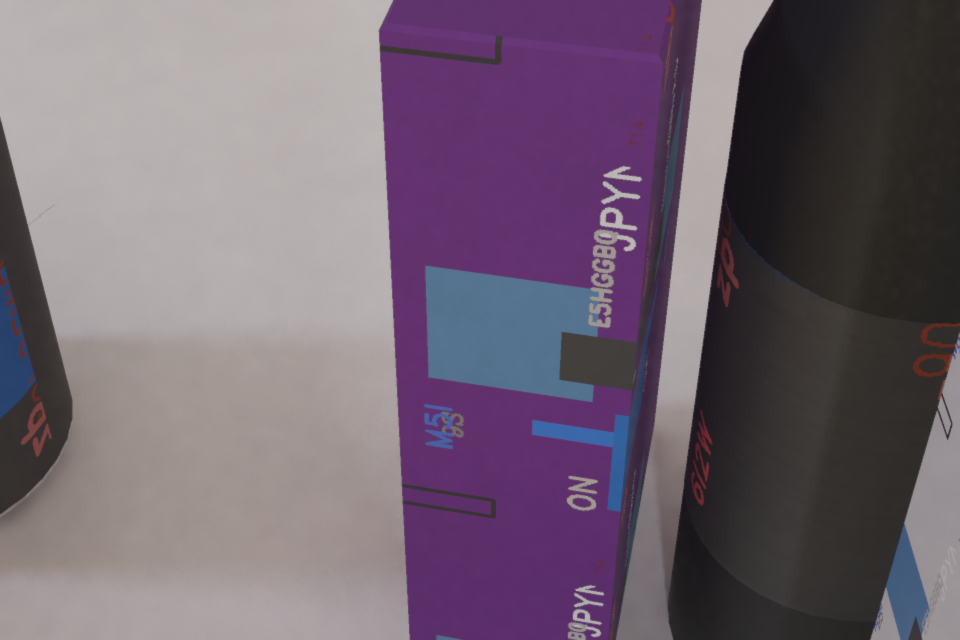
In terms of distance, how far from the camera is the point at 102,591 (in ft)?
1.117

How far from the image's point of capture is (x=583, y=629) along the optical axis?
0.955 ft

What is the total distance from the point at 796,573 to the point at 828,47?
10.4 cm

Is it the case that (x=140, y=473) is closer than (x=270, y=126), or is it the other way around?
(x=140, y=473)

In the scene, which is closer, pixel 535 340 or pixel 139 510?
pixel 535 340

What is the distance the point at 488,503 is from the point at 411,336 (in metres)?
0.040

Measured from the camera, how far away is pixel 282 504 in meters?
0.359

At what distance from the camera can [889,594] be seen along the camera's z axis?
211 millimetres

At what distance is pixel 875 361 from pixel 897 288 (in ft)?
0.050

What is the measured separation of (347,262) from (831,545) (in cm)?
18.6

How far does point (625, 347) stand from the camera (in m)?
0.240

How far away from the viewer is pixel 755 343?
25.7 cm

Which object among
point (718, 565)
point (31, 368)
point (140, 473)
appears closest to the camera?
point (718, 565)

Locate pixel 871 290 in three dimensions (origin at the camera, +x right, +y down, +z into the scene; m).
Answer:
(0.059, -0.004, 0.234)

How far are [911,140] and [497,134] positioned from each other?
0.058 metres

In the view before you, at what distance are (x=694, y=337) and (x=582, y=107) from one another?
196 mm

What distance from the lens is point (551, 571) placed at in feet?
0.923

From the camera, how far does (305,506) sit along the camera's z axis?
0.358 metres

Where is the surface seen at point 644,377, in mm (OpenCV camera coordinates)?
(30, 11, 284)

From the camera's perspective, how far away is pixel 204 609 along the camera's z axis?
33.7 centimetres

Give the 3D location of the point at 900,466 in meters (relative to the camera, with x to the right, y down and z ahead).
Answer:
(0.070, 0.024, 0.257)

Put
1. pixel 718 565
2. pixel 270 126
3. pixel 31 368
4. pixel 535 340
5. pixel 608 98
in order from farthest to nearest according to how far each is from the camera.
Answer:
pixel 270 126, pixel 31 368, pixel 718 565, pixel 535 340, pixel 608 98

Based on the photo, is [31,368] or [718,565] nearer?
[718,565]
